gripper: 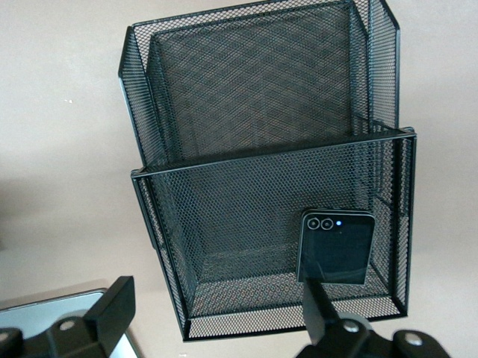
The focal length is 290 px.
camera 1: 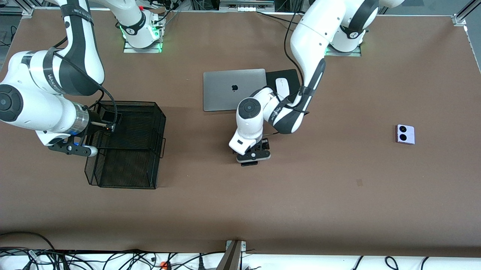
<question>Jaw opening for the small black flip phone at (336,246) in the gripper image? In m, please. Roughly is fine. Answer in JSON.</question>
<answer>{"answer_m": 0.07}</answer>
